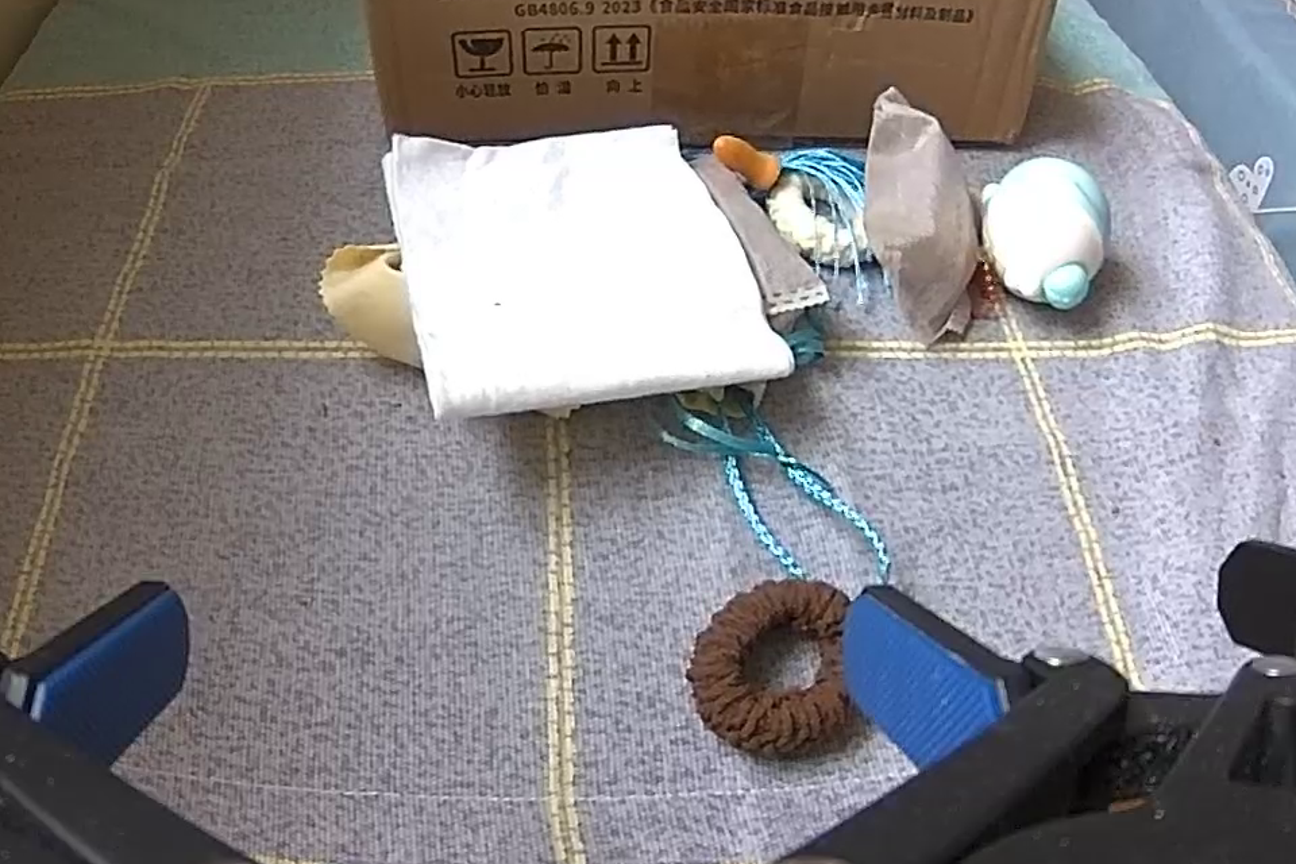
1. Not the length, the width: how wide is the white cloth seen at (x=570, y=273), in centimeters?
9.6 cm
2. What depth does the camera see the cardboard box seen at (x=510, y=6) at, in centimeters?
32.4 cm
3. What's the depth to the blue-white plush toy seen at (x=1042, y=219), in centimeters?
29.4 cm
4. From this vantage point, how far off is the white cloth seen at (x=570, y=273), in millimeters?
281 mm
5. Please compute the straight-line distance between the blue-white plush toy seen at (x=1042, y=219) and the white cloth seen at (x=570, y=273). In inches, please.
6.2 in
